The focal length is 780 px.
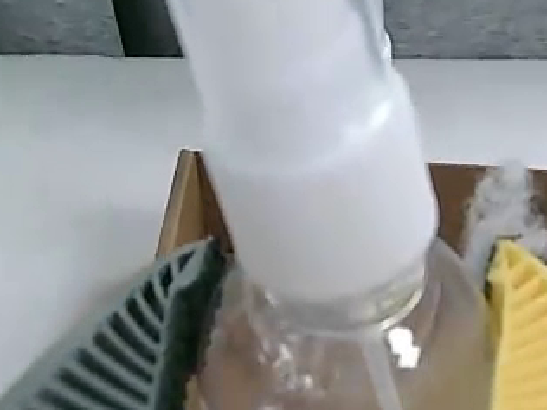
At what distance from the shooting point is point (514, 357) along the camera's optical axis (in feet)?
0.336

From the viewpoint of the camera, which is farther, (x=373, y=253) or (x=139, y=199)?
(x=139, y=199)

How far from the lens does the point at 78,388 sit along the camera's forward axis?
0.100m

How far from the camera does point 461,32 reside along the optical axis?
369 millimetres

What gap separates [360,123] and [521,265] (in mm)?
45

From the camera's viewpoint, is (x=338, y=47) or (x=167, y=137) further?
(x=167, y=137)

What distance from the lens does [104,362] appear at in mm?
103

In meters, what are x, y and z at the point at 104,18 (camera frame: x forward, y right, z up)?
(0.374, -0.081, 0.090)

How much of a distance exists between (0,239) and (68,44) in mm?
119

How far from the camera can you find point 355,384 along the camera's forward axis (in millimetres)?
106

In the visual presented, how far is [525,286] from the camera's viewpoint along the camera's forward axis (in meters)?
0.113

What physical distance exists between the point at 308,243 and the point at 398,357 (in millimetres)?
24

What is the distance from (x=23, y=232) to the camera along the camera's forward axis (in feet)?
1.057

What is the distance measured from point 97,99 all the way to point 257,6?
32.0 cm

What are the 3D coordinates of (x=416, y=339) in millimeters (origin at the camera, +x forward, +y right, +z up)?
(105, 19, -18)

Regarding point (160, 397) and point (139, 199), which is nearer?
point (160, 397)

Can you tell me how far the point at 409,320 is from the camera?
0.344 ft

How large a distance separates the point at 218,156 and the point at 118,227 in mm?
241

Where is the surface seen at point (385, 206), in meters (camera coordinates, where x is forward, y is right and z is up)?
(0.093, 0.013, 0.000)

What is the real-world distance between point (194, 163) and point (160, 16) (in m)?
0.138

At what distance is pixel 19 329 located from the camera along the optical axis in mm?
286
